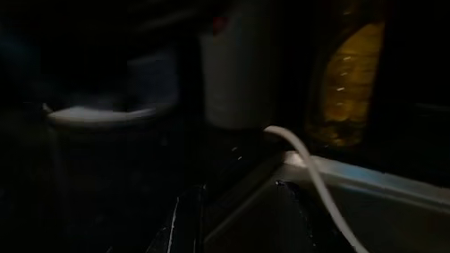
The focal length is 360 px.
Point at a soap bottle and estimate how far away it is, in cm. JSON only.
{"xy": [349, 24], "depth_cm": 42.5}
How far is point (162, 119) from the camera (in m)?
0.533
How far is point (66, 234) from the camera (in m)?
0.280
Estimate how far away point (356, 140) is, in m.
0.456
